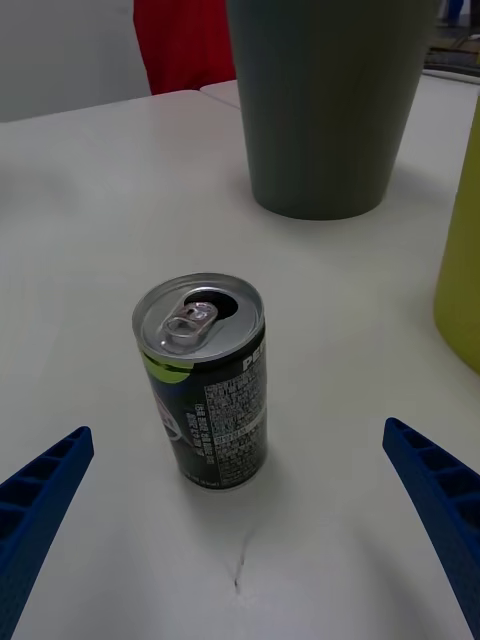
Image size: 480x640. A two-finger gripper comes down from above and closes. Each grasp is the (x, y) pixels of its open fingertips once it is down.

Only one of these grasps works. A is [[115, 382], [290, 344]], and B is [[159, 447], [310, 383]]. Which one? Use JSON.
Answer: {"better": "A", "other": "slips"}

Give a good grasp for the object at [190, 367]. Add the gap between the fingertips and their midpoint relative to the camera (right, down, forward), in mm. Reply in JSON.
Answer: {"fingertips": [[120, 373], [287, 350]], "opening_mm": 75, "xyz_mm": [-13, 17, 175]}

